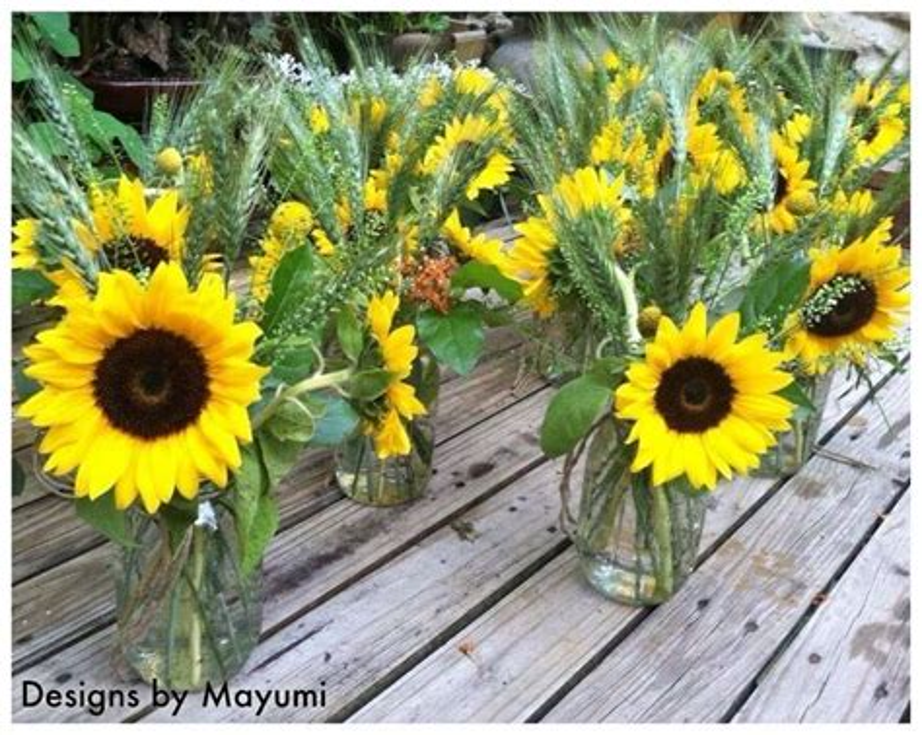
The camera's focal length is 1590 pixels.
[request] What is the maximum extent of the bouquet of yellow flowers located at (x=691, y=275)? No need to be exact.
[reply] 17 in end to end.
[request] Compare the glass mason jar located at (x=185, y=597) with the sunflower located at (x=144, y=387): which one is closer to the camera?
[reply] The sunflower, it seems.
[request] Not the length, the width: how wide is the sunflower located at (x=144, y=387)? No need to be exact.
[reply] Best guess: 6 in.
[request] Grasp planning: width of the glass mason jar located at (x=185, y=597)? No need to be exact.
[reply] Probably around 4 in.
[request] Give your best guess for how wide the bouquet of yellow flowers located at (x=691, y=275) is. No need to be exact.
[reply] roughly 11 in
